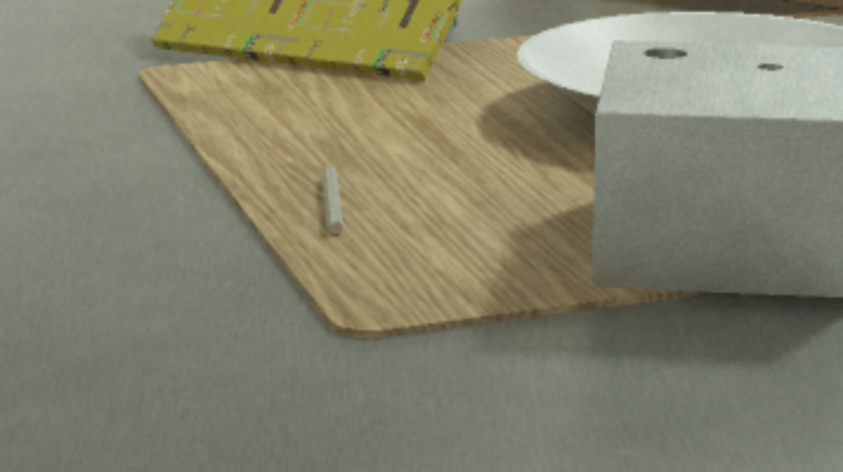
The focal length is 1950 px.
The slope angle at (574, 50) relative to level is 33 deg.
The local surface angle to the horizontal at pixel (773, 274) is 90 deg.
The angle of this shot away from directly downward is 71 deg.
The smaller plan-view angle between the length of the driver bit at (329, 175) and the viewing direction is 4 deg.
